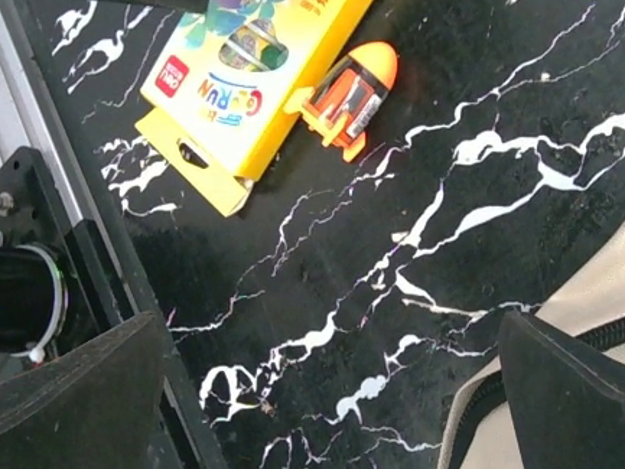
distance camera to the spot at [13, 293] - 33.7 cm
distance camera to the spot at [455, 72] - 26.4 cm
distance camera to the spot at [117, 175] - 36.8 cm
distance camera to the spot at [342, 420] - 27.6 cm
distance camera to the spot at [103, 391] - 11.1 cm
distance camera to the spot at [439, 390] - 25.4 cm
